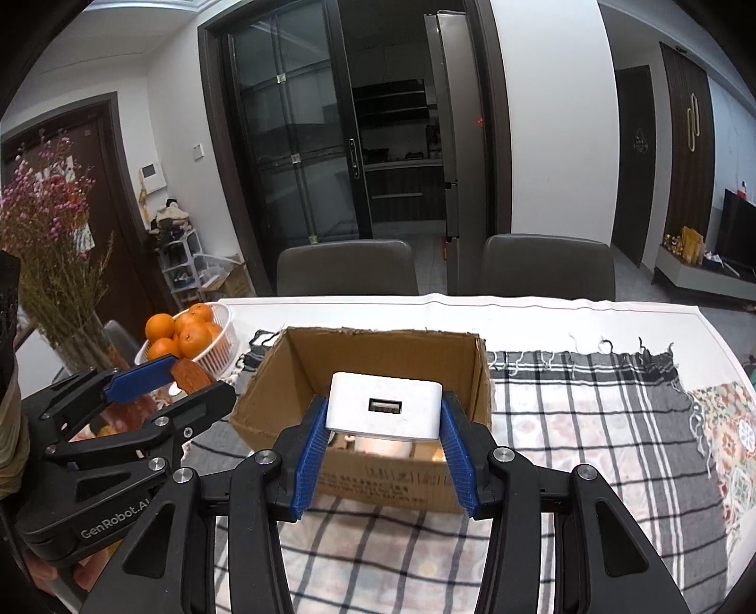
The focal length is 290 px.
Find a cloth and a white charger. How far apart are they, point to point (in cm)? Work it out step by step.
Cloth: at (615, 412), depth ≈ 32.6 cm
White charger: at (371, 405), depth ≈ 10.6 cm
Gap in the image plane ≈ 37.6 cm
Depth gap = 32.6 - 10.6 = 22.0 cm
Total distance = √(gap in the image plane² + depth gap²) = √(37.6² + 22.0²) = 43.6 cm
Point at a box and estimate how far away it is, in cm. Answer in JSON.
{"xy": [297, 367], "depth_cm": 37.2}
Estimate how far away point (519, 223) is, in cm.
124.6
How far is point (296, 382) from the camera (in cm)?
36.8
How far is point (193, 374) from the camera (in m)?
0.145
